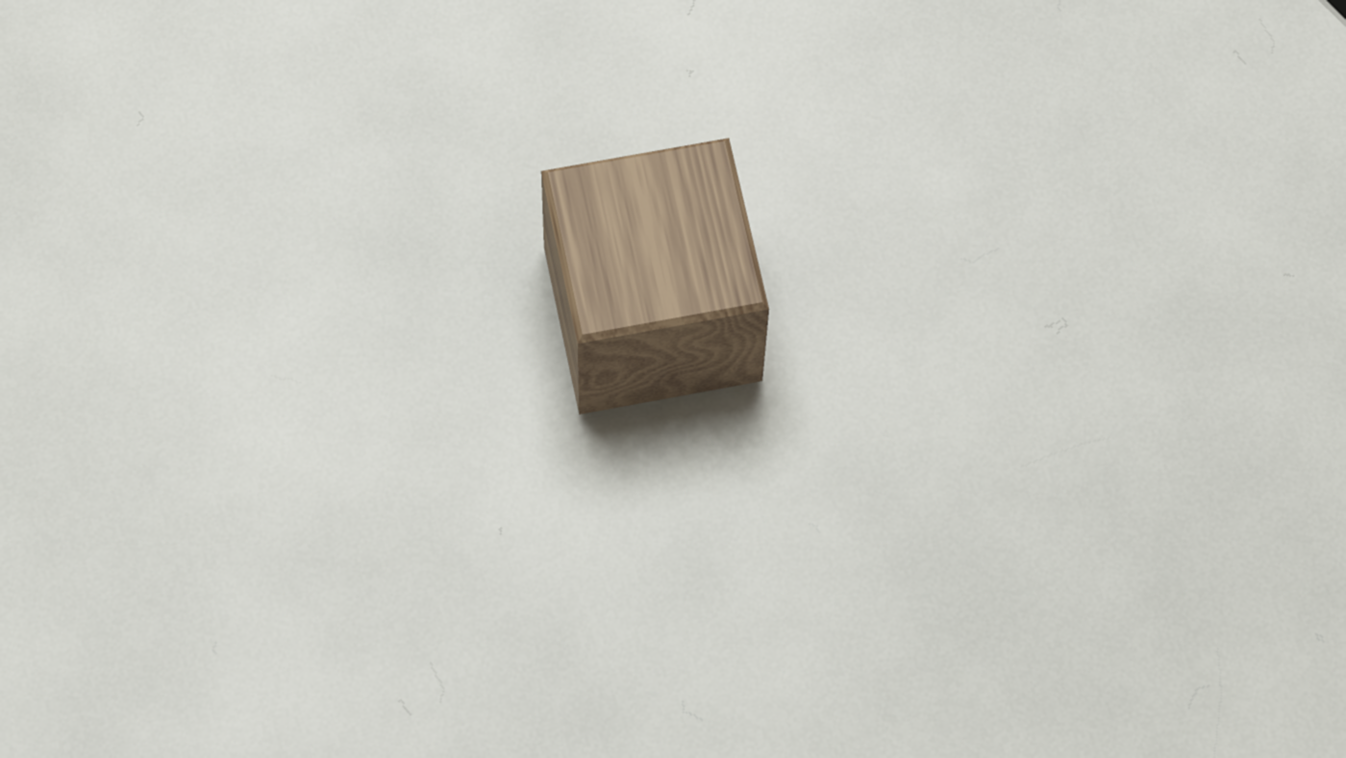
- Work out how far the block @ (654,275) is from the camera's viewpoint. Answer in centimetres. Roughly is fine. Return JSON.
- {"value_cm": 58}
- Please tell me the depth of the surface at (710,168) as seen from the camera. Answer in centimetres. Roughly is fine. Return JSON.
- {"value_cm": 59}
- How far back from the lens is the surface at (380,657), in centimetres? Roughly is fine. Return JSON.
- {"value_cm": 59}
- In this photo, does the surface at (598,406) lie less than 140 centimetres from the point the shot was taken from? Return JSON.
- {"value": true}
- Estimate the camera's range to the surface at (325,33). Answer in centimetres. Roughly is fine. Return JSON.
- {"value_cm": 63}
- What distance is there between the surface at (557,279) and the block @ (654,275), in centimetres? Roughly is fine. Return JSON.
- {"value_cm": 2}
